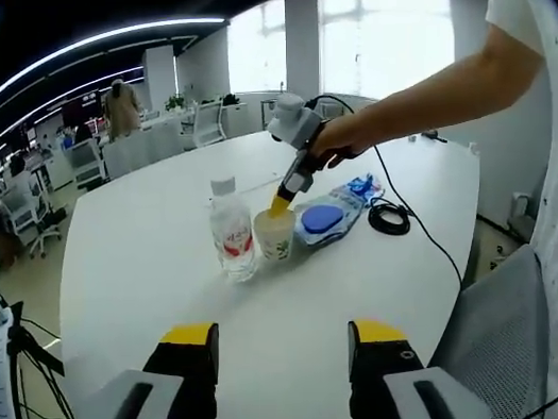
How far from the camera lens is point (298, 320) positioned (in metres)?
0.29

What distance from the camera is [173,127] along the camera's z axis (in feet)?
3.61

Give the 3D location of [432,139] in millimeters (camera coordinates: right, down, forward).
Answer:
(1144, -548, 1342)

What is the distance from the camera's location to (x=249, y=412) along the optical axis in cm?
17.6

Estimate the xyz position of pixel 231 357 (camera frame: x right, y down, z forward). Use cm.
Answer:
(-6.4, 19.2, 24.1)

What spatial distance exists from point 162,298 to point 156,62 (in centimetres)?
629.1

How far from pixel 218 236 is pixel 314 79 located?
3.15 meters

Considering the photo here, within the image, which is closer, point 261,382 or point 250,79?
point 261,382

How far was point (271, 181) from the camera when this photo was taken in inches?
27.02

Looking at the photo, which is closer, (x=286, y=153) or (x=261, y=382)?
(x=261, y=382)

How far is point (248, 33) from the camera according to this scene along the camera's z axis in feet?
10.71

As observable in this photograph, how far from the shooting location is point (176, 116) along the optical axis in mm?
2903

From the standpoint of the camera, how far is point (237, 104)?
3.29 m

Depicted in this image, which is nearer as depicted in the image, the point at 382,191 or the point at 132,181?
the point at 382,191

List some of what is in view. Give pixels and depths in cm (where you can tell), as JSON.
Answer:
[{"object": "paper cup", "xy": [274, 234], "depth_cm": 34.3}, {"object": "clear water bottle", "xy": [232, 240]}, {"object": "coiled black cable", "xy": [391, 219]}, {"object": "grey mesh chair", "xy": [495, 313]}, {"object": "white table", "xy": [150, 281], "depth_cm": 35.4}]

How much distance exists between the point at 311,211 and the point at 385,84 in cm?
245.3

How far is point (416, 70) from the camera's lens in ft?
5.68

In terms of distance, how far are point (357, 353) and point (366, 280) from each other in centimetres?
30.2
